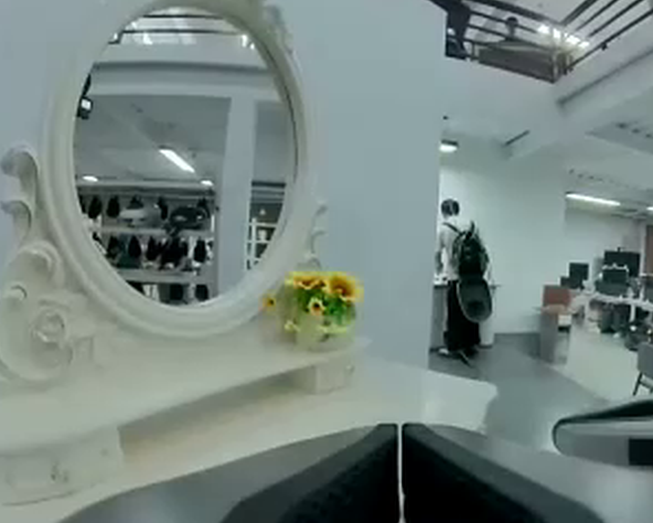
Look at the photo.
Q1. What is the depth value of point column 543, row 338? A rough figure will do.
A1. 12 ft

Q2. Point column 477, row 215 vs point column 621, row 131, which is nearer the lens?
A2. point column 621, row 131

Q3. In this picture, how far from the camera is point column 268, row 5? A rough figure will do.
A3. 2 ft

Q4. How far is point column 579, row 409 from point column 543, row 338? A rough figure will do.
A4. 7 ft

Q5. What's the camera's distance to point column 464, row 369? A rough figure will do.
A5. 10 ft

